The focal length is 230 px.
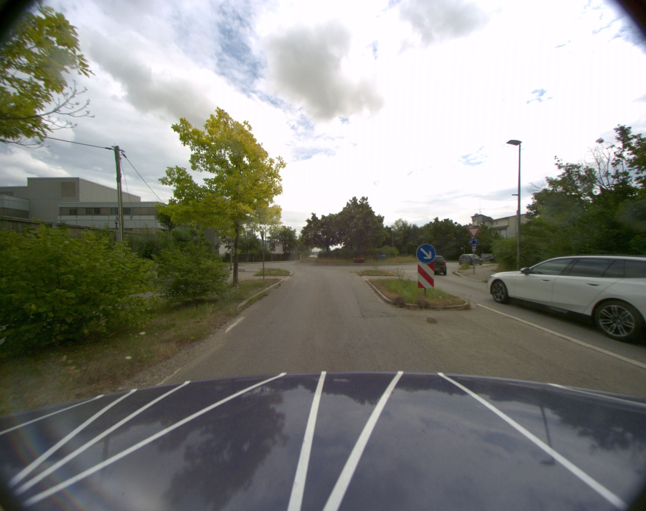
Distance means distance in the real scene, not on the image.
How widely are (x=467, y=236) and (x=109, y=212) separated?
7609 cm

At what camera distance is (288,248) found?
57.1m

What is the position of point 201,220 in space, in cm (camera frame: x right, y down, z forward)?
(-475, -145, 876)

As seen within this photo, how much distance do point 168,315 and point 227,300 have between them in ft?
5.09

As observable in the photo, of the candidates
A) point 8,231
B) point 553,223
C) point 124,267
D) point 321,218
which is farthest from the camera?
point 321,218

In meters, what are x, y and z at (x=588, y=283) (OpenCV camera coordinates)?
(5.17, 0.49, 4.45)

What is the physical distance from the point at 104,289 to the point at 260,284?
764 centimetres

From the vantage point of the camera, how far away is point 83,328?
12.5 feet

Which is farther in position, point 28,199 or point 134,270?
point 28,199

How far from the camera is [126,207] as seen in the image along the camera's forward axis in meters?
47.4

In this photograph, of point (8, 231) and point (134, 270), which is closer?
point (134, 270)

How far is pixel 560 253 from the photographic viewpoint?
1007 cm

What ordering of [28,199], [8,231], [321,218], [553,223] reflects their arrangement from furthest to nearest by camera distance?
[28,199] > [321,218] > [553,223] > [8,231]

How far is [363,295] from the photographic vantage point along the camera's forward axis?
8550 mm

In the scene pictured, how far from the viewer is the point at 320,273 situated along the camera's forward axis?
19.9m

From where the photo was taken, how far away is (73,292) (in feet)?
12.9

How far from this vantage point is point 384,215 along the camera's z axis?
31.9 meters

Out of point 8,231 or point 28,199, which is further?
point 28,199

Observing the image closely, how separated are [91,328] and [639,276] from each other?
9.01 metres

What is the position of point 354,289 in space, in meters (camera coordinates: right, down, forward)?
(1.36, 1.39, 10.11)

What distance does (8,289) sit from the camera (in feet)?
10.8

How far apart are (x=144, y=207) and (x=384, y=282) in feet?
182

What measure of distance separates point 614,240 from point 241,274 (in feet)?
69.0
